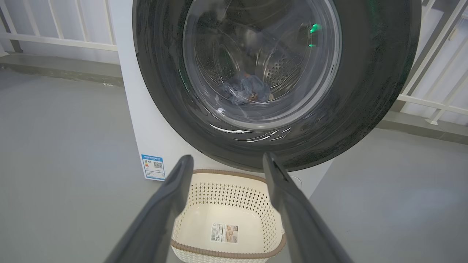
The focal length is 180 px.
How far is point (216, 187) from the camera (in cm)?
55.1
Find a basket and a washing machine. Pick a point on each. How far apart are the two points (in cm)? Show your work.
Basket: at (228, 206), depth ≈ 57.3 cm
Washing machine: at (259, 57), depth ≈ 40.3 cm
Difference in the image plane ≈ 42.5 cm
Depth difference = 57.3 - 40.3 = 17.0 cm
Straight-line distance = √(difference in the image plane² + depth difference²) = √(42.5² + 17.0²) = 45.8 cm
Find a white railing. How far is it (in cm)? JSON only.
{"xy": [93, 46], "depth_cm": 108.8}
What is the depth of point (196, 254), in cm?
31.0
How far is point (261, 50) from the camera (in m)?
0.40
